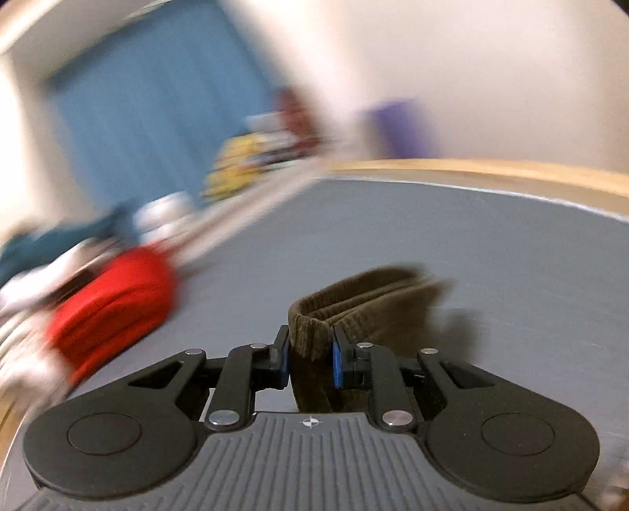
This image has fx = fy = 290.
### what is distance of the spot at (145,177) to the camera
About 177.8 centimeters.

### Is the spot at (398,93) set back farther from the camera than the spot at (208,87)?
No.

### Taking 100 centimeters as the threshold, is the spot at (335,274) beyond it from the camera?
No.

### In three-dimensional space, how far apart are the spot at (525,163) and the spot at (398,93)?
Somewhere around 84.7 centimeters.

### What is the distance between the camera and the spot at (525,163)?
Close to 47.4 centimeters.

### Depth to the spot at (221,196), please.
Roughly 162.2 centimeters from the viewpoint.

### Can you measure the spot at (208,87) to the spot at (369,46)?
Looks like 126.1 centimeters.

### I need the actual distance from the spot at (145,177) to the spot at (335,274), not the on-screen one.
~179.5 centimeters

